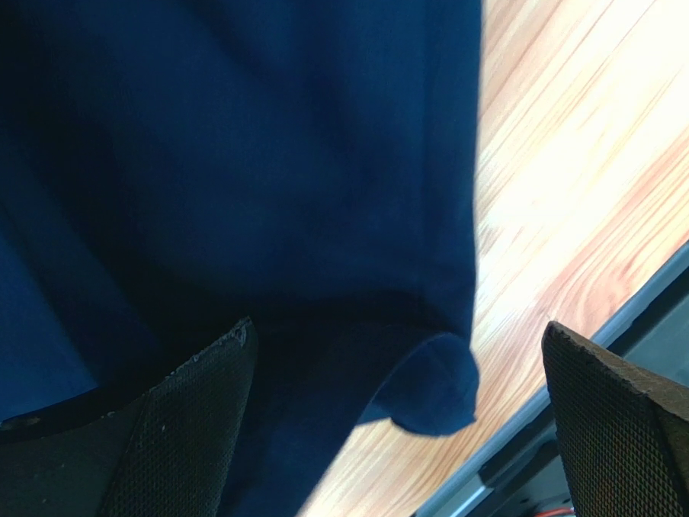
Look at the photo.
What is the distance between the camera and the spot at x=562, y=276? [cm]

18.0 cm

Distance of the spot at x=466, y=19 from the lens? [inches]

4.4 in

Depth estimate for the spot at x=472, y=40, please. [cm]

11.6 cm

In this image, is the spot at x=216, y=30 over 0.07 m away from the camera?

Yes

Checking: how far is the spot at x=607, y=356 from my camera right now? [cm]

10.7 cm

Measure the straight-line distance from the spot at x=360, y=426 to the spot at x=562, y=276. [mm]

105 mm

